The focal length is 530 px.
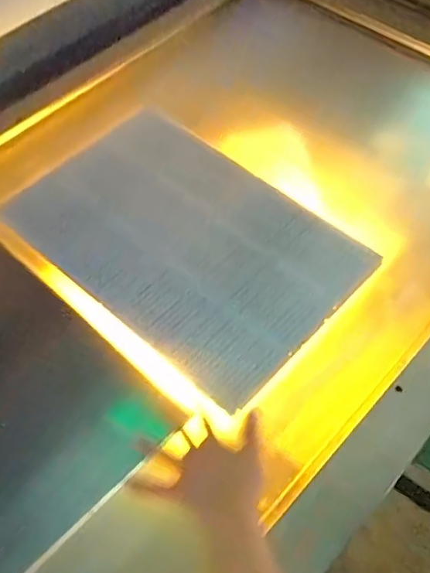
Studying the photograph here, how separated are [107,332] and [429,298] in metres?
0.570

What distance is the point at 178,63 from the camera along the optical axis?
3.902 ft

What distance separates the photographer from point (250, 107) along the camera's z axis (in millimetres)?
1230

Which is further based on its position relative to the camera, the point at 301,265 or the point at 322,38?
the point at 322,38

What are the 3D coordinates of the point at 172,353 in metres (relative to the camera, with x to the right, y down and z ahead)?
(-0.058, 0.092, 0.722)

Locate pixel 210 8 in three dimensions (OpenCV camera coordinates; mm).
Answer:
(-8, -561, 1161)

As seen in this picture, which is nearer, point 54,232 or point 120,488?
point 120,488

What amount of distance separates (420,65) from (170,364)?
805mm

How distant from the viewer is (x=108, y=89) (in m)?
1.099

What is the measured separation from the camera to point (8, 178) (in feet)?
3.350

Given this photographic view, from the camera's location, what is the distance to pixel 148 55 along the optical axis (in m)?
1.149

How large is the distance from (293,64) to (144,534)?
1.004 m

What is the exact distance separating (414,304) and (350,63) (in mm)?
545

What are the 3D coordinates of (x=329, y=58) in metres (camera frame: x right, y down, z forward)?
(0.242, -0.474, 1.178)

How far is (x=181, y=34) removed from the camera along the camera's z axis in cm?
116.7

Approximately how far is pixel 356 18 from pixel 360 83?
0.121 meters

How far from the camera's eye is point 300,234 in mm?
847

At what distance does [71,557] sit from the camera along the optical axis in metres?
0.585

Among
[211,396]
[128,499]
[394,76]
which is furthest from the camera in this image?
[394,76]

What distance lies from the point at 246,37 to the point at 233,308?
686 mm

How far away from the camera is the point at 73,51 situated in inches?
43.67

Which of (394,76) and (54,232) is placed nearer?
(54,232)

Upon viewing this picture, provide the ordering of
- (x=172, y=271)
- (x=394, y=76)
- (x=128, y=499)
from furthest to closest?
(x=394, y=76)
(x=172, y=271)
(x=128, y=499)
